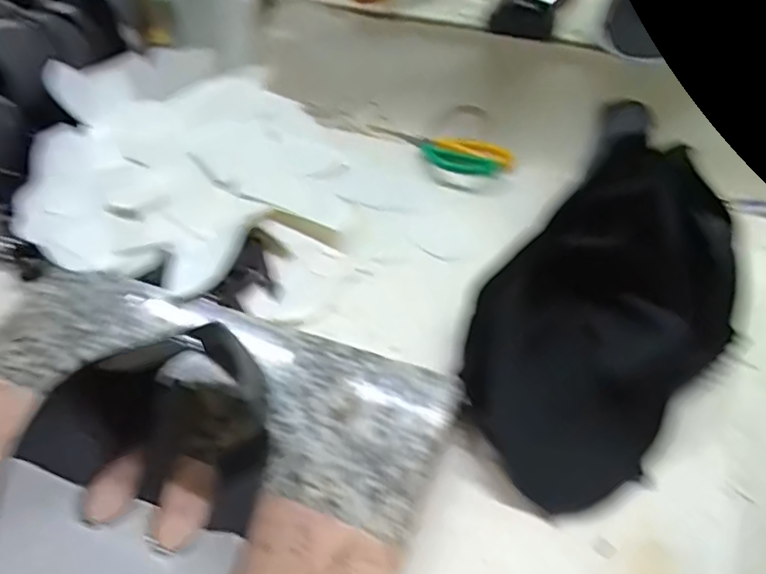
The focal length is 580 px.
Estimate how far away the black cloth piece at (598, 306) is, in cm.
43.3
